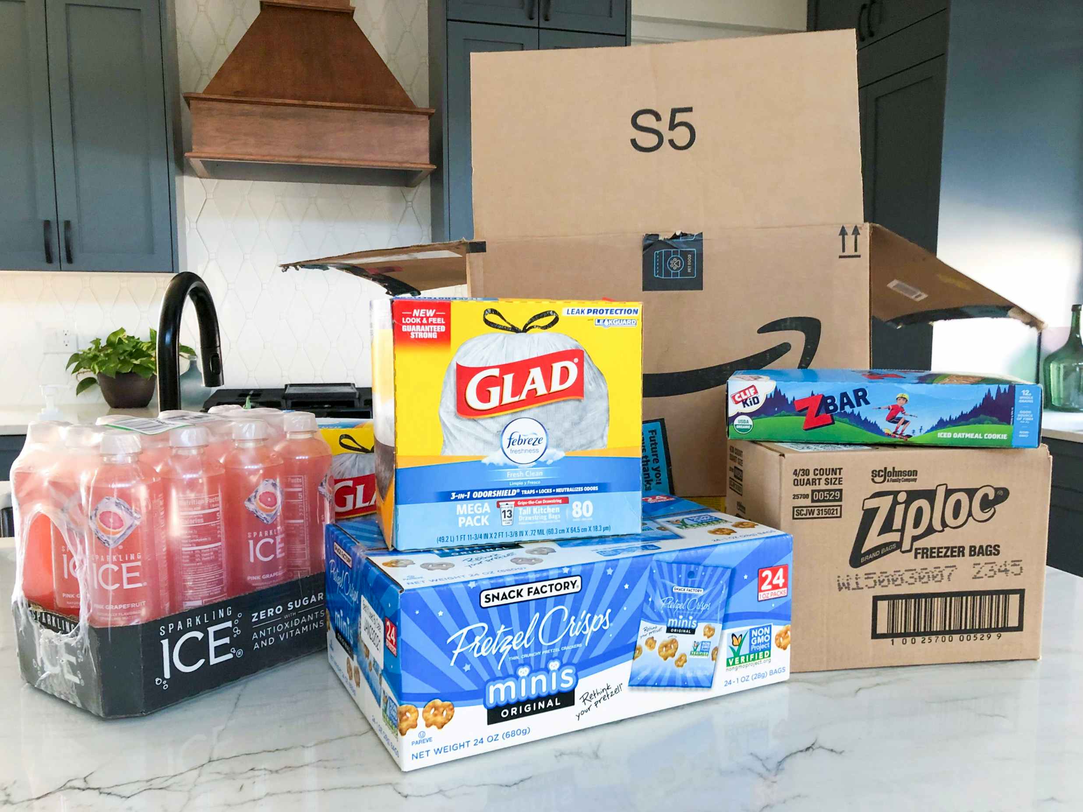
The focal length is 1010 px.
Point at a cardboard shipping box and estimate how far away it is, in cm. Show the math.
Pixel: (706, 188)
Endpoints: (289, 264), (1036, 324)
Apparent size = sqrt((1036 - 289)^2 + (324 - 264)^2) = 749 px
Real size ≈ 76.2 cm
Distance from the camera = focal length * real size / apparent size = 1010 * 76.2 / 749 = 102.8 cm
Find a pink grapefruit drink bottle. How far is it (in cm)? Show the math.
Pixel: (125, 537)
Endpoints: (122, 431), (127, 623)
Apparent size = sqrt((127 - 122)^2 + (623 - 431)^2) = 192 px
Real size ≈ 14.1 cm
Distance from the camera = focal length * real size / apparent size = 1010 * 14.1 / 192 = 74.2 cm
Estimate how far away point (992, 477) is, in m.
0.856
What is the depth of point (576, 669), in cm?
74.5
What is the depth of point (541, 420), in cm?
81.0
